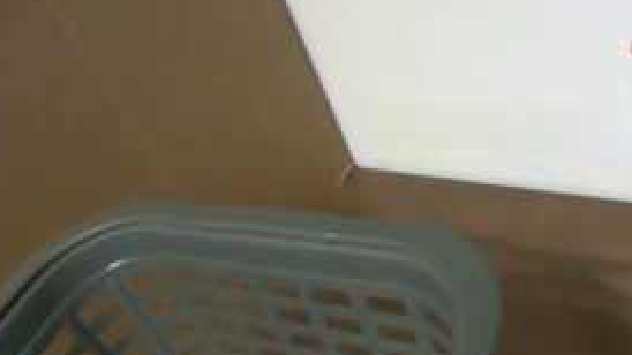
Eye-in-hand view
is the surface at [515, 349] closer than 1.1 m to the camera
yes
Is the surface at [630, 319] located more distant from the camera compared to the surface at [275, 268]?
yes
I'm trying to tell which is farther from the camera, the surface at [125, 1] or the surface at [264, 160].
the surface at [264, 160]
I need to know: is the surface at [356, 24] over 0.5 m from the camera?
yes
Can you tell how far the surface at [559, 270] is from the camera? I need it in meters.
0.675 m
distance the surface at [275, 268] and the surface at [559, 270]
I need it in meters.
0.356 m
